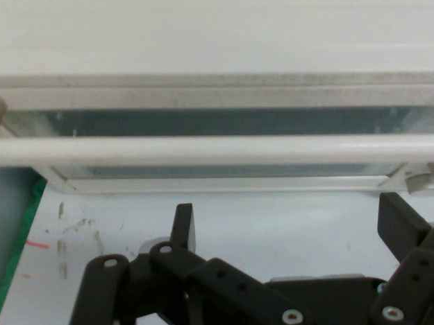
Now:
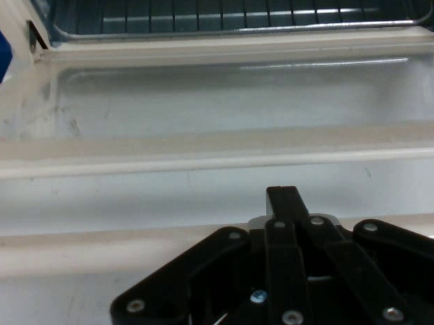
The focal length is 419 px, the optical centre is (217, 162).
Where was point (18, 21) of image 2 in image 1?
[59, 175]
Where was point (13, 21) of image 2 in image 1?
[56, 176]
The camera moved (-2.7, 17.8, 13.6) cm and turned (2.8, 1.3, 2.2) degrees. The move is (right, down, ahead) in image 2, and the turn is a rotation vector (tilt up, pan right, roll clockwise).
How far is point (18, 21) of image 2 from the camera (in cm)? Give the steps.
Match in image 1: (59, 175)
Lens distortion: small
With the camera's turn undone = (59, 175) rotated by (-2.8, -1.3, -2.2) degrees = (49, 202)
Shift in y = 202 − 21 = 181 px
Pixels from centre = 202 − 162 = 40 px
Depth = (focal length × move down − pixels from centre × move ahead) ÷ shift = (419 × 17.8 − 40 × 13.6) ÷ 181 = (7458.2 − 544) ÷ 181 = 6914.2 ÷ 181 = 38.2 cm
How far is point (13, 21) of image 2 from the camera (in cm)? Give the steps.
Match in image 1: (56, 176)
Lens distortion: small
With the camera's turn undone = (56, 176) rotated by (-2.8, -1.3, -2.2) degrees = (46, 203)
Shift in y = 203 − 21 = 182 px
Pixels from centre = 203 − 162 = 41 px
Depth = (focal length × move down − pixels from centre × move ahead) ÷ shift = (419 × 17.8 − 41 × 13.6) ÷ 182 = (7458.2 − 557.6) ÷ 182 = 6900.6 ÷ 182 = 37.9 cm
